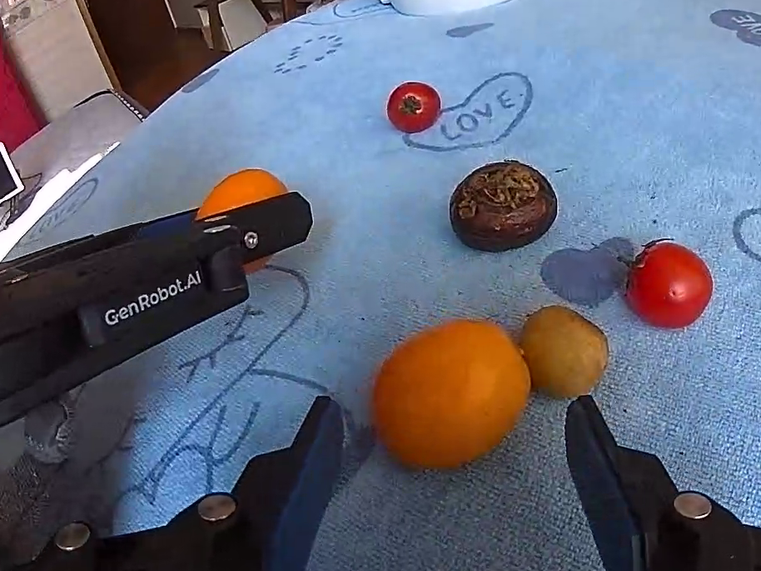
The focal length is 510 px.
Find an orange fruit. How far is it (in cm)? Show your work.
Pixel: (453, 389)
Endpoints: (375, 428), (523, 360)
Size in the image = sqrt((523 - 375)**2 + (428 - 360)**2) = 163 px
Actual size ~ 4.2 cm
Distance from the camera = focal length * actual size / size in the image = 510 * 4.2 / 163 = 13.1 cm
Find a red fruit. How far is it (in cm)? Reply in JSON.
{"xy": [670, 284], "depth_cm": 14.7}
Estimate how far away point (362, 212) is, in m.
0.231
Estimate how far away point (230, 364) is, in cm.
18.2
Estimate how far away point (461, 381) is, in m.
0.124
